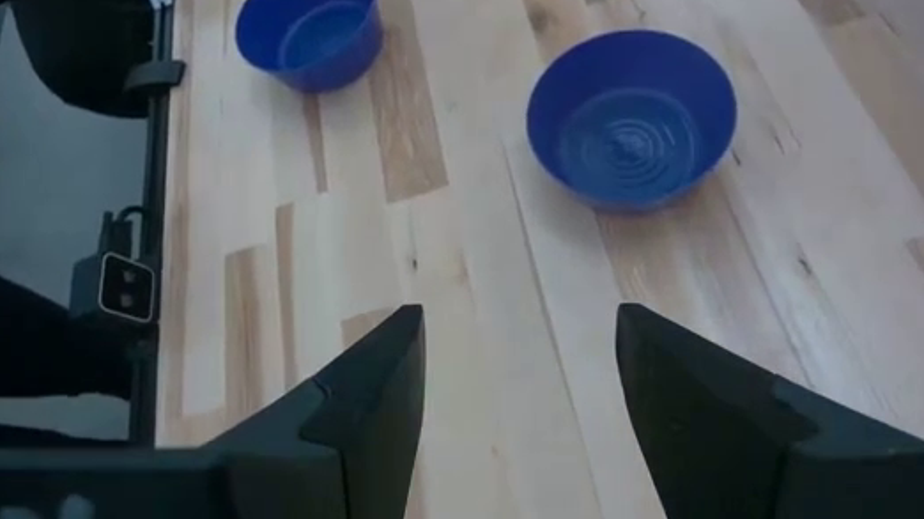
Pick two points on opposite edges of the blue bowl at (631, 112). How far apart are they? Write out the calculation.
Real size: about 11.1 cm
Edges: (574, 192), (687, 42)
Apparent size = sqrt((687 - 574)^2 + (192 - 42)^2) = 188 px
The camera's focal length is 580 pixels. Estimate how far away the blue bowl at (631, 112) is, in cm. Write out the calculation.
Distance = focal length * real size / apparent size = 580 * 11.1 / 188 = 34.2 cm
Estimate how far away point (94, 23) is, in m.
0.66
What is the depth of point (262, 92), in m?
0.47
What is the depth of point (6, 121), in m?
1.87
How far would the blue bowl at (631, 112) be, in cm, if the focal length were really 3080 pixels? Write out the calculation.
Distance = focal length * real size / apparent size = 3080 * 11.1 / 188 = 181.9 cm
